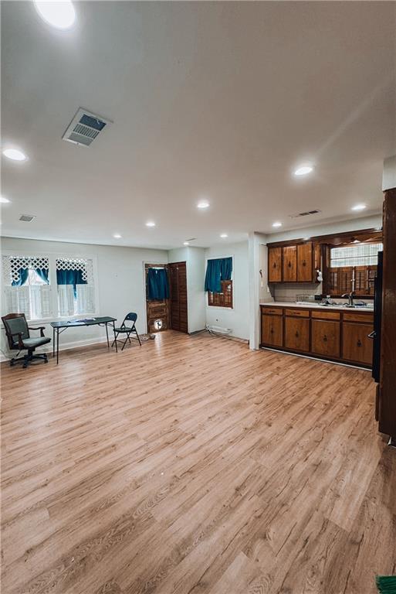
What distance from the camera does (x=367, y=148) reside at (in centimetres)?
192

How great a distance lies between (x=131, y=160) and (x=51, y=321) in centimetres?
484

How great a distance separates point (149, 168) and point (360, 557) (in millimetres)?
2983

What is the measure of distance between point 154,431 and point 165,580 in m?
1.26

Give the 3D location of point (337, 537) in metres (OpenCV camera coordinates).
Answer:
(0.82, 1.41, 1.40)

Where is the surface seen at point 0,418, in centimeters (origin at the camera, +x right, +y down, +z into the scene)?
(-231, 141, 279)

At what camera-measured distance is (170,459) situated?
205 cm

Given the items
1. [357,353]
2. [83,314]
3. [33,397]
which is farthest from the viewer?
[83,314]

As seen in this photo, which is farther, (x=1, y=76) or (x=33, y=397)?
(x=33, y=397)

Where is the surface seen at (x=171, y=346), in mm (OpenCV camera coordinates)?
(-636, 1188, 5793)

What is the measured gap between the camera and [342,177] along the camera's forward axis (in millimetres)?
2451

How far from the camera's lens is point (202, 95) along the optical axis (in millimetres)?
1311

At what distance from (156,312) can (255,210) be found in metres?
4.74

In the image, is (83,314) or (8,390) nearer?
(8,390)

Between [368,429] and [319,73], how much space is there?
9.62 ft

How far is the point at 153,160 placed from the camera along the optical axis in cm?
198

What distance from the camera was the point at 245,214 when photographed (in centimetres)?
368

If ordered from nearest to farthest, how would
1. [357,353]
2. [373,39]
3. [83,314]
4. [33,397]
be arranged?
[373,39] < [33,397] < [357,353] < [83,314]

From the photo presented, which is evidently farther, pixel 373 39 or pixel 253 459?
pixel 253 459

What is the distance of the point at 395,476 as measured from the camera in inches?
71.5

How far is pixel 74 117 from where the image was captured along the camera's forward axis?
1.46 metres

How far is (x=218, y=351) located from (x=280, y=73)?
4.65m

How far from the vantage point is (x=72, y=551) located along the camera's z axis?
136 centimetres
